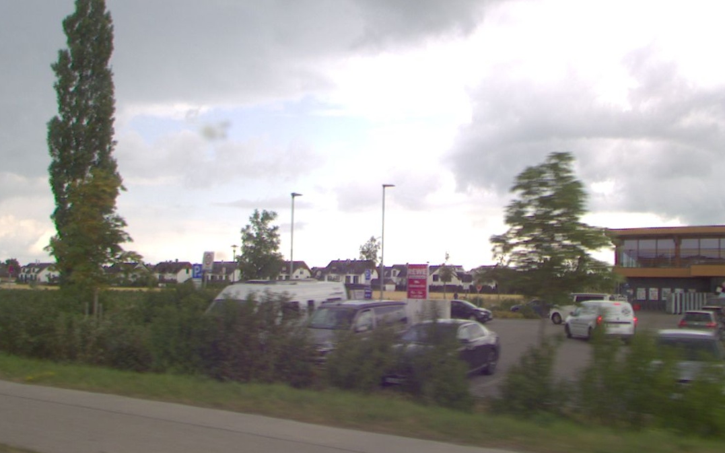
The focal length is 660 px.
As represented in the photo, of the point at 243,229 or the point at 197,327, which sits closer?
the point at 197,327

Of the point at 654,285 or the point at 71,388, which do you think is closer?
the point at 71,388

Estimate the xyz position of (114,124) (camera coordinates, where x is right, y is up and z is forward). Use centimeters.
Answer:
(-1290, 503, 3498)

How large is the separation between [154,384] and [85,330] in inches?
278

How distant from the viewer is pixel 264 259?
45.6m

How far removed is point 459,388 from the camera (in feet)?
36.8

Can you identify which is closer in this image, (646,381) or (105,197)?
(646,381)

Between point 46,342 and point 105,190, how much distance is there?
4612 millimetres

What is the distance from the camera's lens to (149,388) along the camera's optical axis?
10156mm

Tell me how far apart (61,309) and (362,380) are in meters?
9.57

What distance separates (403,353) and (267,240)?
34.5 meters

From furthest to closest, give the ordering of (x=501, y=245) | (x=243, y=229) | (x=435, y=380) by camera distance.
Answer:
(x=243, y=229) > (x=501, y=245) > (x=435, y=380)

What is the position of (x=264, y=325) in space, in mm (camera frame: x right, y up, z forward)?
(-2012, -1978, 13616)

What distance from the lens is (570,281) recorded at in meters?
11.7

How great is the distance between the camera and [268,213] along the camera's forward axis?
4682cm

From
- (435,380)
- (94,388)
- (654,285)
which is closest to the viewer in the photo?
(94,388)

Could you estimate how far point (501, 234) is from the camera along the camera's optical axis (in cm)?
1236

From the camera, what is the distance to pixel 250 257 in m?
45.5

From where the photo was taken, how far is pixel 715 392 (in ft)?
27.4

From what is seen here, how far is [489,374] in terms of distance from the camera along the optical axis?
1871cm

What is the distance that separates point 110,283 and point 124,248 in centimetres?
120

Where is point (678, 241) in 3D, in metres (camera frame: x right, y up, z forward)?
(32.07, -1.55, 66.35)

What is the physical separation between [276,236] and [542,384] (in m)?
37.8
